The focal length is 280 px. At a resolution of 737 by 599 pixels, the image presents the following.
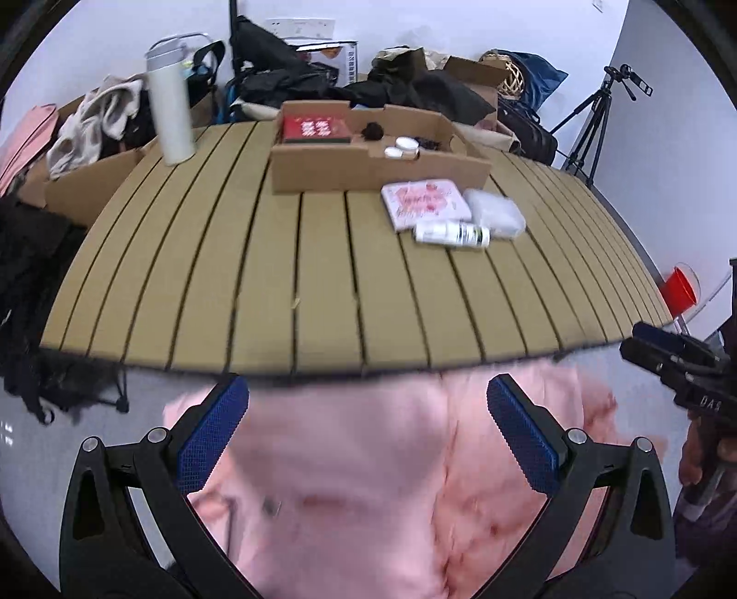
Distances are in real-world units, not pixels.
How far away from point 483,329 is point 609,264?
1.282 feet

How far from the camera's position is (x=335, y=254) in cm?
29.5

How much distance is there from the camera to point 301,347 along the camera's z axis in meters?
0.230

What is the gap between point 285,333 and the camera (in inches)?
9.28

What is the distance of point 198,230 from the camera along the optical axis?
0.954 feet

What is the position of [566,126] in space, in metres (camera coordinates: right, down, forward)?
(0.964, -0.802, 0.930)

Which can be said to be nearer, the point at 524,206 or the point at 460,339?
the point at 460,339

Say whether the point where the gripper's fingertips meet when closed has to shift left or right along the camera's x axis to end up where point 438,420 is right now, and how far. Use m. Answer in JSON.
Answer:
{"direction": "right", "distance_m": 0.061}

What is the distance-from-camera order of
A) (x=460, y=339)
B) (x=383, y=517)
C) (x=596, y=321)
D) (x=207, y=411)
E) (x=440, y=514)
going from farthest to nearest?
(x=596, y=321) → (x=460, y=339) → (x=440, y=514) → (x=383, y=517) → (x=207, y=411)

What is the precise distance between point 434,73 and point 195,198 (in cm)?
54.4

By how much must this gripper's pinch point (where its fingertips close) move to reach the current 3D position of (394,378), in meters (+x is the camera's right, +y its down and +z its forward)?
(0.025, 0.035, 0.096)

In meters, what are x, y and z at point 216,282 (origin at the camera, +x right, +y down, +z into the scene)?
(-0.147, -0.011, 0.254)

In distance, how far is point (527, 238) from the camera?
377mm

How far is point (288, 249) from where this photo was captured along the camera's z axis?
11.45 inches

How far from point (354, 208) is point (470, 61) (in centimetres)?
58.0

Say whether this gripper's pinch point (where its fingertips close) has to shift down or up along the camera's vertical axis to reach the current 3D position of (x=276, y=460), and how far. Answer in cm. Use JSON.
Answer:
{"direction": "down", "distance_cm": 7.3}

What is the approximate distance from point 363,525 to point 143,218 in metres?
0.421

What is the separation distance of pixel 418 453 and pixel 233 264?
0.246m

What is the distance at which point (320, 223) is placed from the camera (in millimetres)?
318

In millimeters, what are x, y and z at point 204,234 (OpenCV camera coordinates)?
(-188, -70, 290)

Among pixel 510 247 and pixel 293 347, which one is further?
pixel 510 247

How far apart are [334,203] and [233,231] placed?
0.129m

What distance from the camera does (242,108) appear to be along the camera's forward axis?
52.1 centimetres

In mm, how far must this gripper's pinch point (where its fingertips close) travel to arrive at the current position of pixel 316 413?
89

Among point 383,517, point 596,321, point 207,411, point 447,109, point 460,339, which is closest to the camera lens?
point 207,411

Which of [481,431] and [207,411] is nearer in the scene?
[207,411]

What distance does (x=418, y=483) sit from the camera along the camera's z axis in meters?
0.176
